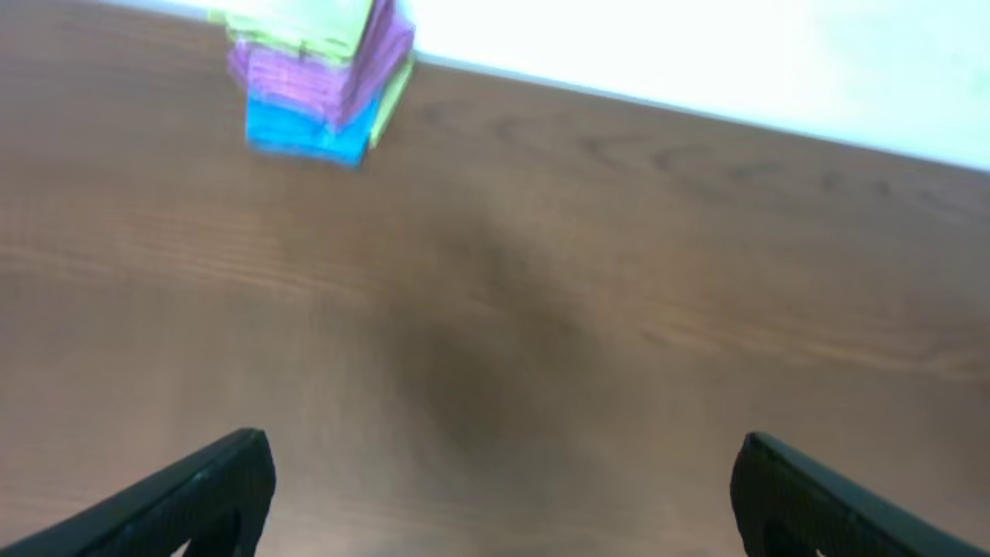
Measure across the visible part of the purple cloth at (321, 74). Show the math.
True size ≈ 16.3 cm
Opposite edges: (256, 94), (410, 48)
Apparent size = sqrt((410 - 256)^2 + (94 - 48)^2) = 161 px
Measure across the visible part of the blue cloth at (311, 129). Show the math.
True size ≈ 11.9 cm
Opposite edges: (246, 129), (370, 129)
Apparent size = 370 - 246 = 124 px
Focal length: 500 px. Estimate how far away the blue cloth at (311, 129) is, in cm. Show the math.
Distance from the camera = focal length * true size / apparent size = 500 * 11.9 / 124 = 48.0 cm
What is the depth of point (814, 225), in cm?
61.6
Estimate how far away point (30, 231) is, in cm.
41.8
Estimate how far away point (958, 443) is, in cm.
50.3
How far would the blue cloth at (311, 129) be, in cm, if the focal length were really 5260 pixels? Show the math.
Distance from the camera = focal length * true size / apparent size = 5260 * 11.9 / 124 = 504.8 cm
